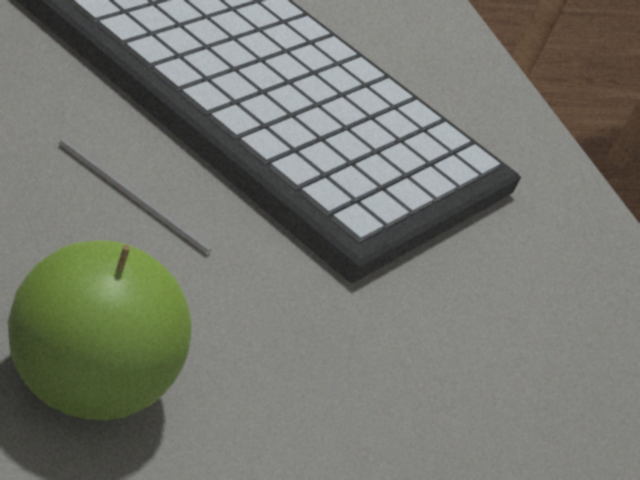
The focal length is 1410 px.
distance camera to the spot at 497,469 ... 0.55 metres
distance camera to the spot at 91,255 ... 0.48 metres
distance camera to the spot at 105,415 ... 0.48 metres
